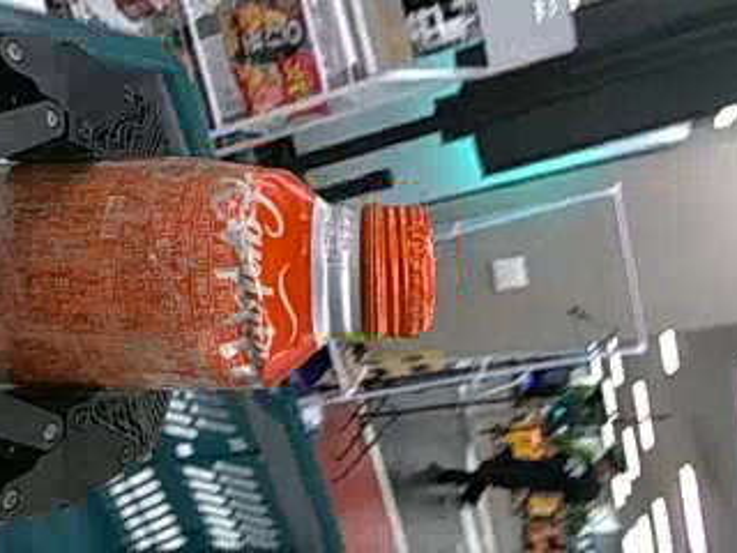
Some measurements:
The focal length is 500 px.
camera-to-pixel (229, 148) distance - 1.41 m.
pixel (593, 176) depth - 1.90 m.
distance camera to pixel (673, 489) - 4.69 m.
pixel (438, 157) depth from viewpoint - 2.05 m.
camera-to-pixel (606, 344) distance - 1.96 m.
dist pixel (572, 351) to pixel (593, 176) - 0.72 m.
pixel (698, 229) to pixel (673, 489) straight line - 3.92 m.
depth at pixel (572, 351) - 2.09 m.
